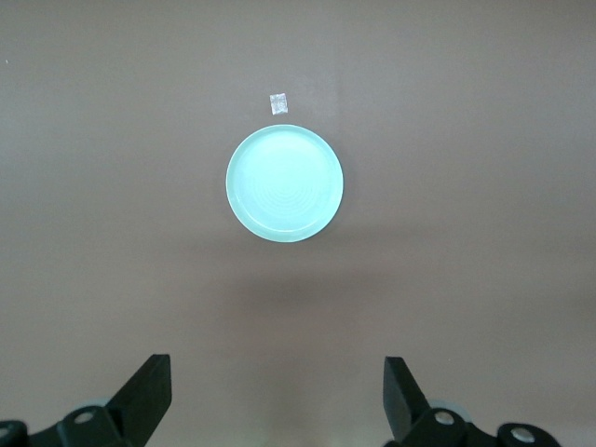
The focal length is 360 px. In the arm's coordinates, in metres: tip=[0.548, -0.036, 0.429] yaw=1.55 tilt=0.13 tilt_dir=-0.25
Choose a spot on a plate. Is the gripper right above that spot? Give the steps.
Plate: pixel (284, 177)
Going straight down, the gripper lands at: (302, 207)
Error right in the picture ~ -0.028 m
Error up in the picture ~ 0.049 m
Picture right, in the arm's axes = (cos(yaw), sin(yaw)) = (cos(1.55), sin(1.55)) = (0.021, 1.000)
Picture up, in the arm's axes = (-sin(yaw), cos(yaw)) = (-1.000, 0.021)
Move = error right * picture right + error up * picture up = -0.028 * (0.021, 1.000) + 0.049 * (-1.000, 0.021) = (-0.050, -0.027) m
Goal = tip + move = (0.548, -0.036) + (-0.050, -0.027) = (0.498, -0.063) m
Length of the move = sqrt((-0.050)**2 + (-0.027)**2) = 0.057 m
Lined up (within 0.02 m)? 0.057 >= 0.02, so no
